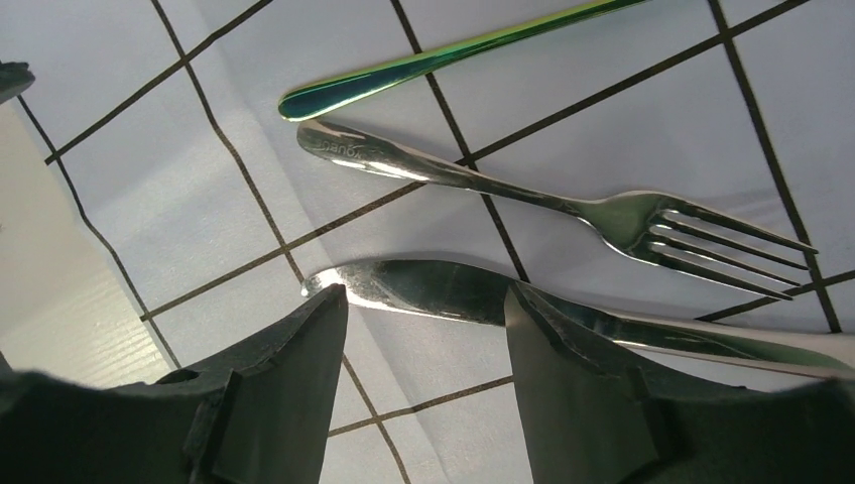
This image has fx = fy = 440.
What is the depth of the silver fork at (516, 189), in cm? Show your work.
Actual size ~ 17.5 cm
Opposite edges: (299, 129), (806, 270)
Size in the image = sqrt((806 - 299)**2 + (270 - 129)**2) = 526 px
Distance = focal length * actual size / size in the image = 440 * 17.5 / 526 = 14.6 cm
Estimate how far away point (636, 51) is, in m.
0.13
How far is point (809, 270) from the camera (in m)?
0.13
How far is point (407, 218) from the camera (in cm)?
16.0
